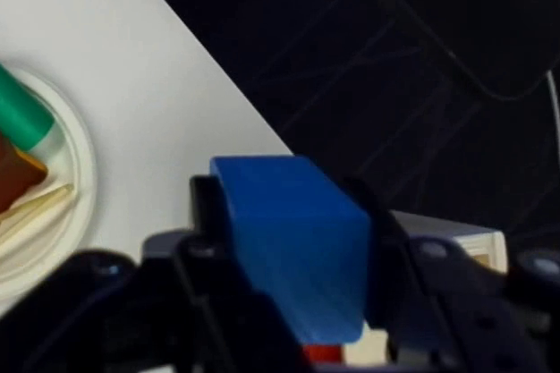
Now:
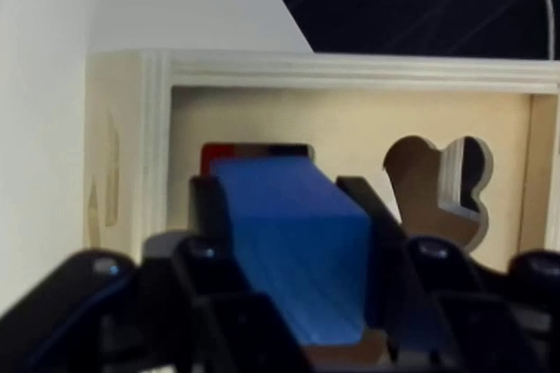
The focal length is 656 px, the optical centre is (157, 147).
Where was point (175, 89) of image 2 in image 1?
hidden
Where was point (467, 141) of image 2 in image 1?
hidden
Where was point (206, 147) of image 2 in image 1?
hidden
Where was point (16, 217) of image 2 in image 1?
hidden
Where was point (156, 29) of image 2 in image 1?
hidden
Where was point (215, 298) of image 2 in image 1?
on the gripper
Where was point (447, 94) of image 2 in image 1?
hidden
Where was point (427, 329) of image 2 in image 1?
on the gripper
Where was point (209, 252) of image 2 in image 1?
on the gripper
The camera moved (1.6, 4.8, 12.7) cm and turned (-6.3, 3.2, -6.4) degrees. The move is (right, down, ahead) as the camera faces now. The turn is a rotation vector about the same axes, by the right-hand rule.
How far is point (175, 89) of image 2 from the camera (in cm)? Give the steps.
Match in image 1: hidden, so can't triangulate
Depth by eye ≈ 18.4 cm
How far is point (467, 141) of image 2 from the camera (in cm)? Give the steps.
Match in image 1: hidden, so can't triangulate
Depth by eye ≈ 21.8 cm
